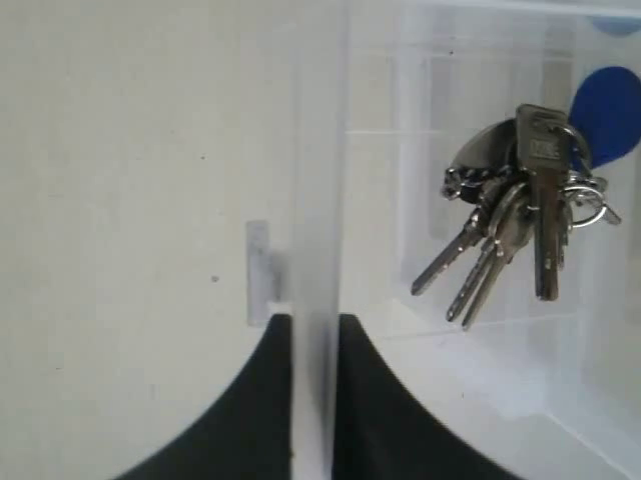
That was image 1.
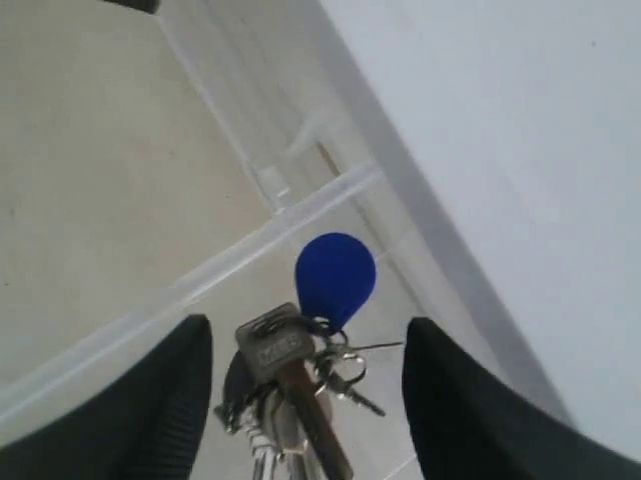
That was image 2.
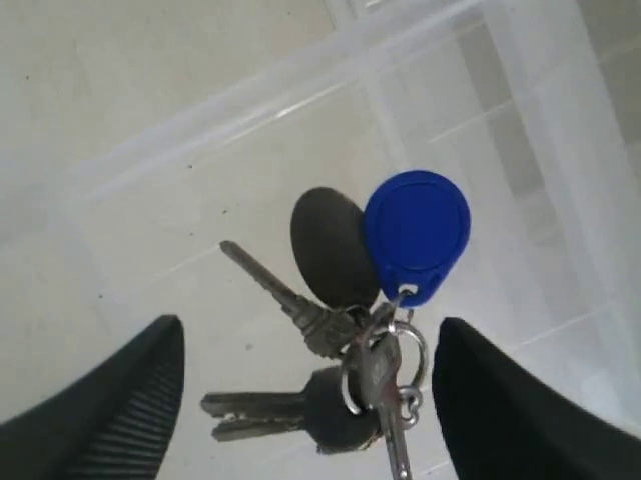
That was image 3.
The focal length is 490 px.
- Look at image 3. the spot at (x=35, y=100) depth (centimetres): 26
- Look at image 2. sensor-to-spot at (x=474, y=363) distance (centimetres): 9
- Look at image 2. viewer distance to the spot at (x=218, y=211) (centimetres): 34
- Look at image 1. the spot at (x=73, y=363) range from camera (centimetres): 29
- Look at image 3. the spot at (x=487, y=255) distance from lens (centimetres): 32
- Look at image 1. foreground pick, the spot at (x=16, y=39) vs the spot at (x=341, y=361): spot at (x=341, y=361)
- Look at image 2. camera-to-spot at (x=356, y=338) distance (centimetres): 34
